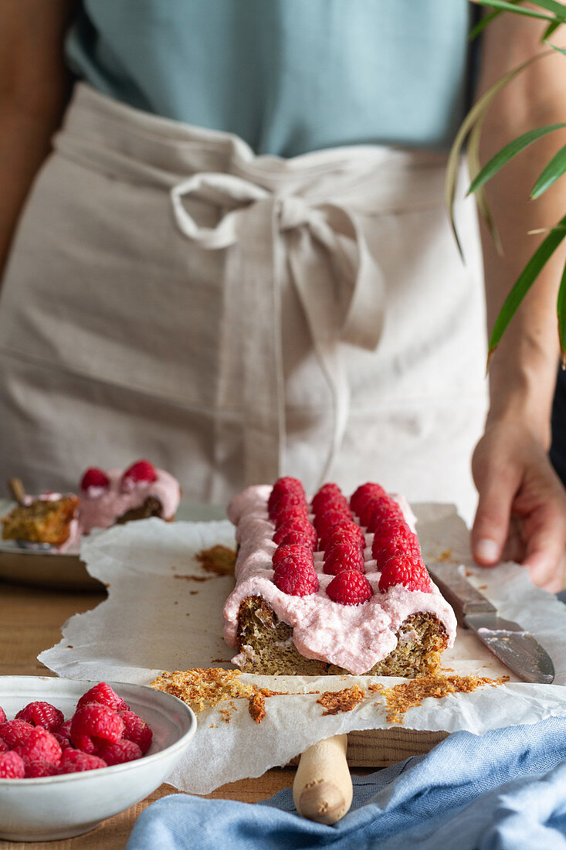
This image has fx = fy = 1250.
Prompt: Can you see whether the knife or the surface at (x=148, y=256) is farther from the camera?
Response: surface at (x=148, y=256)

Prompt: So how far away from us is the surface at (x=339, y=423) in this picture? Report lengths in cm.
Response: 80.5

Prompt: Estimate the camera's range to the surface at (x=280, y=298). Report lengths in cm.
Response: 81.8

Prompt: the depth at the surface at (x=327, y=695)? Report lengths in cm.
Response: 48.0

